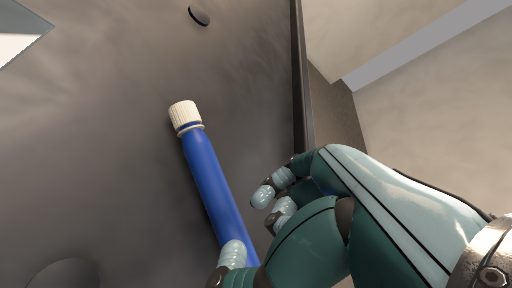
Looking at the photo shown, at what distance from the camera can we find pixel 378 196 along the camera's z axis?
6.9 centimetres

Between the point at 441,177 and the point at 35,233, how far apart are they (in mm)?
3495

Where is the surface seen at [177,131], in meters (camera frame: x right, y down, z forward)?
(-0.063, -0.010, 0.187)

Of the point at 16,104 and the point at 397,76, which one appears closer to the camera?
the point at 16,104

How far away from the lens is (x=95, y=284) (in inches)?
4.52

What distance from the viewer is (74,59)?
156 mm

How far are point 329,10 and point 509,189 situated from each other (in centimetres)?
264.7

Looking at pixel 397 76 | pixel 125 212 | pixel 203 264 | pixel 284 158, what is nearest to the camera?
pixel 125 212

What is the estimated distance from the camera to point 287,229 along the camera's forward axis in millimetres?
83

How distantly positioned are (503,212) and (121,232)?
327.9cm

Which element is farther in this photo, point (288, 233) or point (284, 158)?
point (284, 158)

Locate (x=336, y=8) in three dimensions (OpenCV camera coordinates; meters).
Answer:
(0.962, -1.619, 2.810)

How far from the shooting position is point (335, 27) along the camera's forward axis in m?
2.985

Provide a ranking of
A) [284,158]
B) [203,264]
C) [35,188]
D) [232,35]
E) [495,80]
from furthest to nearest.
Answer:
[495,80], [232,35], [284,158], [203,264], [35,188]

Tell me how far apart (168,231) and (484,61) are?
4287mm

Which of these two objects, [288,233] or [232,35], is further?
[232,35]

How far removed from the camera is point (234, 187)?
21.1 centimetres

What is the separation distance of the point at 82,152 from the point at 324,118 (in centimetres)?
291.0

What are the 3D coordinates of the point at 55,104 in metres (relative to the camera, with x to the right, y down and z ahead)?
(-0.117, -0.023, 0.137)

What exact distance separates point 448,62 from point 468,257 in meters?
4.443

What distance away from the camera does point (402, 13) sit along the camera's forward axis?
2798 millimetres

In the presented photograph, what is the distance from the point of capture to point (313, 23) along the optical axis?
296.6 centimetres

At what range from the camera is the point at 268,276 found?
0.274 feet
